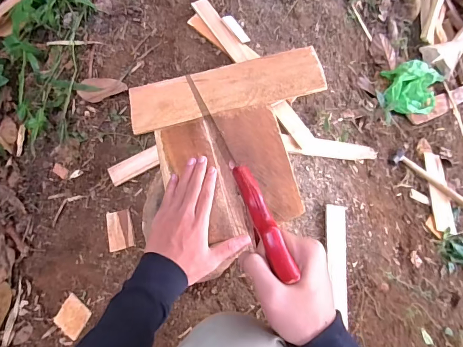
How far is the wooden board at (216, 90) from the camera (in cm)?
74.1
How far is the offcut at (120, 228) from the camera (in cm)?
66.8
